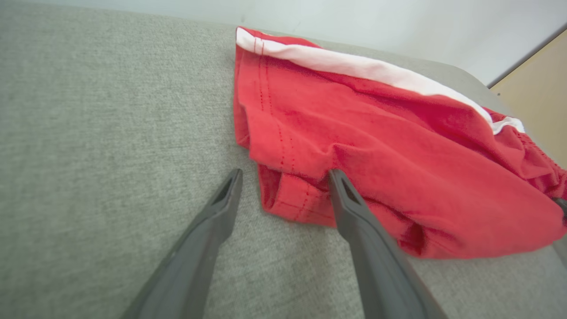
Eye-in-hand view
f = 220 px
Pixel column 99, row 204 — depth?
7.2 centimetres
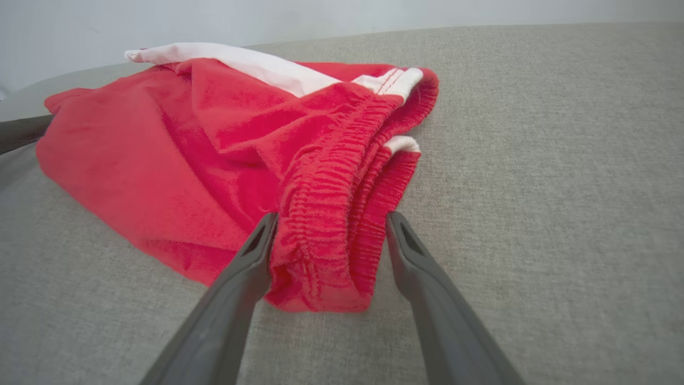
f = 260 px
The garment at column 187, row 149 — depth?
14.3 centimetres
